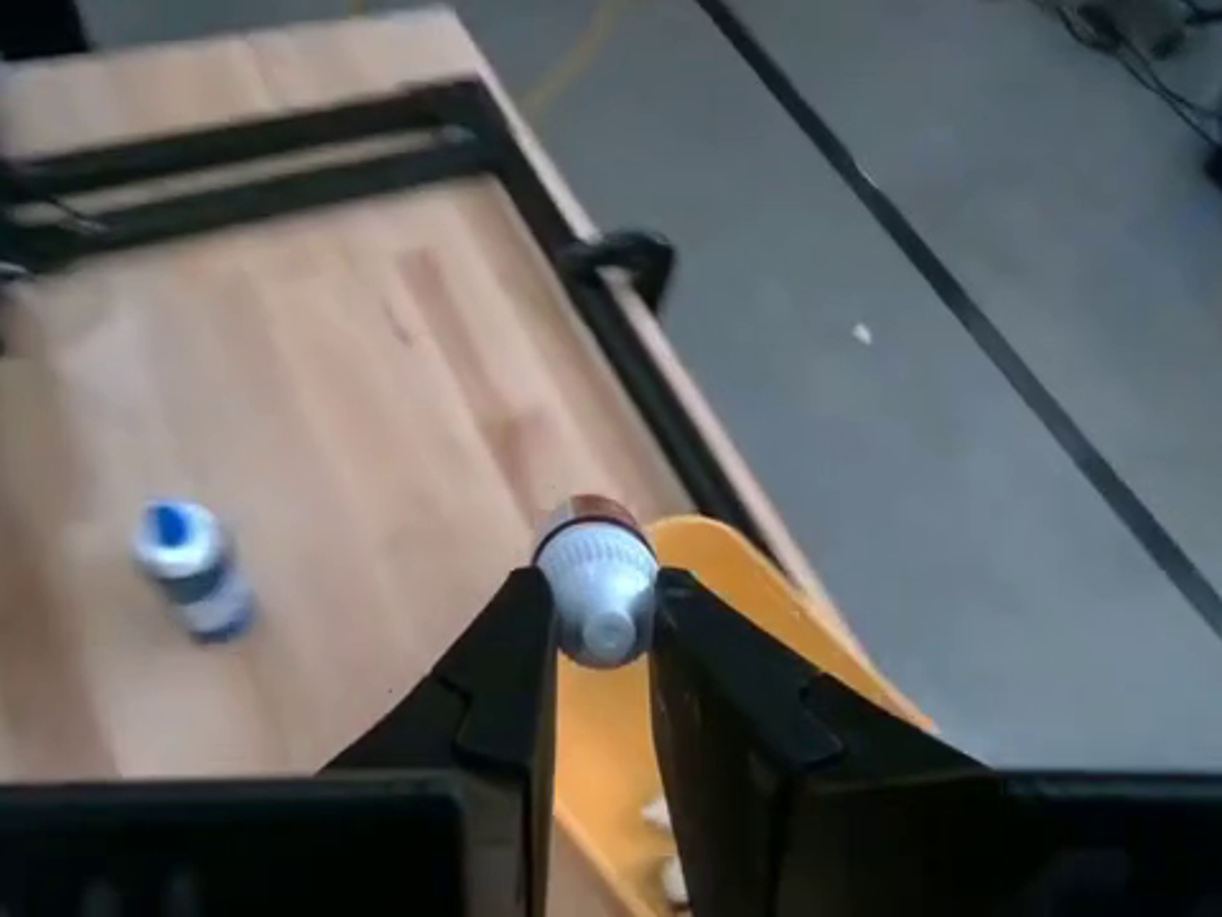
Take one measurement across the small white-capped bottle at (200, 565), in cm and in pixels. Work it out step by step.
True size ≈ 3.0 cm
Edges: (164, 590), (229, 546)
Size in pixels = √((229 - 164)² + (590 - 546)²) = 78 px
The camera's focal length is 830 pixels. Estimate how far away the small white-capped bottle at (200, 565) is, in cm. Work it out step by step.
Depth = focal length × true size / size in pixels = 830 × 3.0 / 78 = 31.9 cm
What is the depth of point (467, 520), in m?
0.451
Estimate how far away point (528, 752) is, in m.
0.062
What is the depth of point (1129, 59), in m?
2.373
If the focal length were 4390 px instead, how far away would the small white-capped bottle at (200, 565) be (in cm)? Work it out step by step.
Depth = focal length × true size / size in pixels = 4390 × 3.0 / 78 = 168.8 cm
